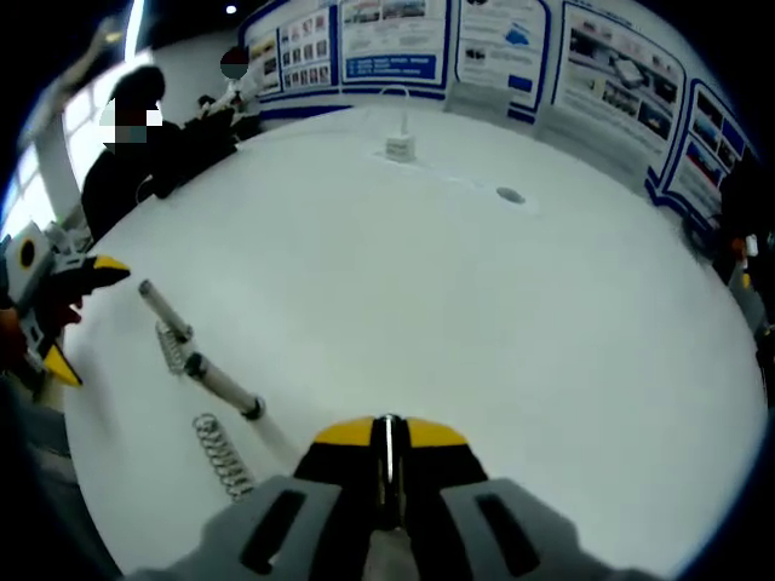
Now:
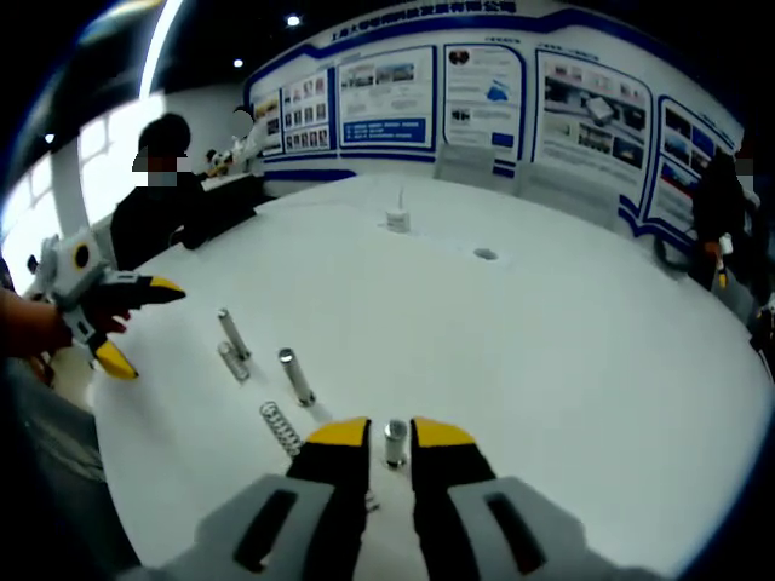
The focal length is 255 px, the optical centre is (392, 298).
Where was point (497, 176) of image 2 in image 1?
[512, 119]
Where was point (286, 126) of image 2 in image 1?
[284, 65]
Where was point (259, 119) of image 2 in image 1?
[255, 59]
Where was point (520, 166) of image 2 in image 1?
[538, 111]
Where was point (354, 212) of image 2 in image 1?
[348, 140]
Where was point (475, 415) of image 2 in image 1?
[498, 444]
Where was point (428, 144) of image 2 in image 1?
[438, 81]
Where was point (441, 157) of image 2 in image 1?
[451, 95]
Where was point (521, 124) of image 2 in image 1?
[541, 70]
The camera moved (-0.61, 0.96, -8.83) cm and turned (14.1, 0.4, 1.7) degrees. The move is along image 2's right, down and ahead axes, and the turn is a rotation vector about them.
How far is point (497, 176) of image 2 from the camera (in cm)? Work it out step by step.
Same point in image 1: (512, 119)
Lens distortion: too large to triangulate
Depth by eye ≈ 180.1 cm
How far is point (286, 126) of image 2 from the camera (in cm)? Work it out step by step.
Same point in image 1: (284, 65)
Lens distortion: too large to triangulate
Depth by eye ≈ 278.2 cm
